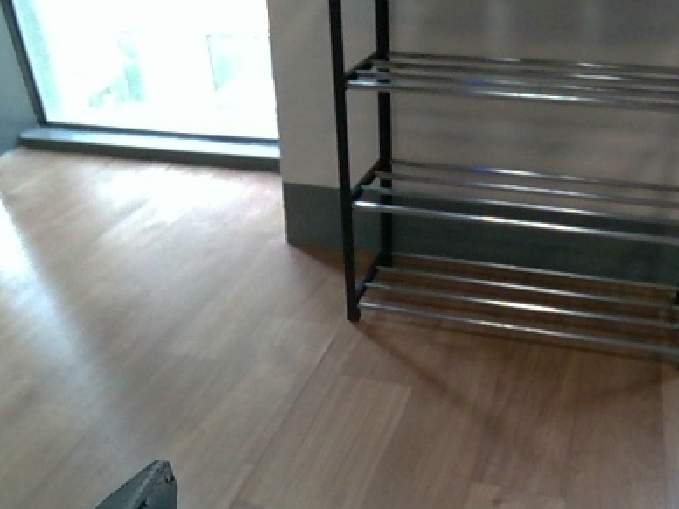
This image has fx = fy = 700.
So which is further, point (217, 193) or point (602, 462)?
Point (217, 193).
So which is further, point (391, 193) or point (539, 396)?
Point (391, 193).
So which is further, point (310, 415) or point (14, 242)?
Point (14, 242).
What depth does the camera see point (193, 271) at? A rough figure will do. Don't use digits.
One hundred twenty-seven centimetres.
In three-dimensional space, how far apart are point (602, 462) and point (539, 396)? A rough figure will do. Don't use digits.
Fourteen centimetres.
